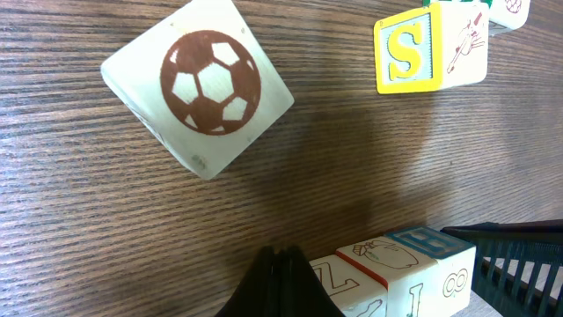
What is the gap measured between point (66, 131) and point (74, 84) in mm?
12

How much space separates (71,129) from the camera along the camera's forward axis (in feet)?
0.240

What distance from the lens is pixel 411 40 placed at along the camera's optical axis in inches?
4.17

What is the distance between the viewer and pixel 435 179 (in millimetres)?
158

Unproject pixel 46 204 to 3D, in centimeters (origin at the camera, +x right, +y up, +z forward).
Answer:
(-6.1, -1.2, 7.3)

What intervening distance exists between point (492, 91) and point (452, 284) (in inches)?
4.88

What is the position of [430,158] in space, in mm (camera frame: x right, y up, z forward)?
(80, 0, 153)

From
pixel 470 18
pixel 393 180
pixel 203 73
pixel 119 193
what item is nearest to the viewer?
pixel 203 73

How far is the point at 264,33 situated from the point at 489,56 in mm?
151

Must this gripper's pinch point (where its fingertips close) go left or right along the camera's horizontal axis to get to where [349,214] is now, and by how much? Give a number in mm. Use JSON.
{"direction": "right", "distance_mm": 31}

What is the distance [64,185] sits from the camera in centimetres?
7.4

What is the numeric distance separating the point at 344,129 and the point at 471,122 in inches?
3.95

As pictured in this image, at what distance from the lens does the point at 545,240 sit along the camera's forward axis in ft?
0.386

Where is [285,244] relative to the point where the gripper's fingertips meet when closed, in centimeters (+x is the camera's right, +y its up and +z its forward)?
(0.2, 0.0, 1.7)

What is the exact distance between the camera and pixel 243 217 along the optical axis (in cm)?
10.1

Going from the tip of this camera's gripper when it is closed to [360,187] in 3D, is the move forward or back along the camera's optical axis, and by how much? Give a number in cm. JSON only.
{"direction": "forward", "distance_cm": 3.4}

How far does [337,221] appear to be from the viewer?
0.125 m

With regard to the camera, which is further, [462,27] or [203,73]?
[462,27]

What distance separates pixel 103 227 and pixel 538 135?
28.9cm

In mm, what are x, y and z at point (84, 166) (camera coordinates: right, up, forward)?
(-53, -2, 76)

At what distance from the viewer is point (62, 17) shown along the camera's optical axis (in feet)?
0.227

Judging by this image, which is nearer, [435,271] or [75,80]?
[75,80]

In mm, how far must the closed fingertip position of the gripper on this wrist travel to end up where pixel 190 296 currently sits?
33

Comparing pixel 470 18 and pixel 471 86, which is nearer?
pixel 470 18

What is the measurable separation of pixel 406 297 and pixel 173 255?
0.085m

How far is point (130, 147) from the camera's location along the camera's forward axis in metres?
0.081

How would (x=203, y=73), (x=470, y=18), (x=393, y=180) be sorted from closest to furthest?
1. (x=203, y=73)
2. (x=470, y=18)
3. (x=393, y=180)
